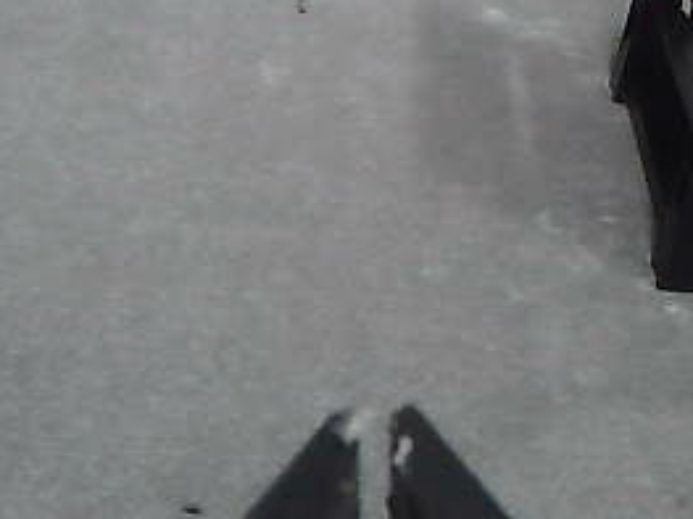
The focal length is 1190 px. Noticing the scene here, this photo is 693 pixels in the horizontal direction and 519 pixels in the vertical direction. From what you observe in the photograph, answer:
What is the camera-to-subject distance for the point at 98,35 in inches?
16.63

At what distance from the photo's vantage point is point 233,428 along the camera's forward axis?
281 millimetres

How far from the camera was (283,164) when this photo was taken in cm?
37.0

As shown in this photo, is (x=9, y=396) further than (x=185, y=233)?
No

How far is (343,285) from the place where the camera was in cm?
32.6

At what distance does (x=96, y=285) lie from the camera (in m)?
0.315

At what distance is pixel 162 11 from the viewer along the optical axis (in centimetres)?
44.3

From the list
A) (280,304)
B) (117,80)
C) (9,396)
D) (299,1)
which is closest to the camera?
(9,396)

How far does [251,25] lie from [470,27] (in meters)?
0.086

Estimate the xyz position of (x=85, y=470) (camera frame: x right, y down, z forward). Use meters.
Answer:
(-0.057, 0.046, 0.267)

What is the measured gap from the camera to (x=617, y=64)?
43.2 centimetres

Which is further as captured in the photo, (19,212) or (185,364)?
(19,212)

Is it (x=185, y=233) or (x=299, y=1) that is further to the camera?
(x=299, y=1)

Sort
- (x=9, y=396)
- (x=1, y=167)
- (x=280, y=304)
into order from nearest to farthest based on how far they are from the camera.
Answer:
(x=9, y=396), (x=280, y=304), (x=1, y=167)

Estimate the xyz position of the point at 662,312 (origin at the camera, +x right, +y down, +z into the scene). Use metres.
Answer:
(0.088, 0.015, 0.333)

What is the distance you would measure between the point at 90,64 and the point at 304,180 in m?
0.095

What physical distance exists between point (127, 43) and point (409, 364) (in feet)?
0.597

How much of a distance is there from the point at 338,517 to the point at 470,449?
0.187 metres

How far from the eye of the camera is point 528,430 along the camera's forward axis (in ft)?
0.953

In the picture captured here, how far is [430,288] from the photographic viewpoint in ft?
1.080

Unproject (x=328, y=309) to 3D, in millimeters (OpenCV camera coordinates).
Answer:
(-5, 13, 318)

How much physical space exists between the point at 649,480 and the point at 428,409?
0.054 m

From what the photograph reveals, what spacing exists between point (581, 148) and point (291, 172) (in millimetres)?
101
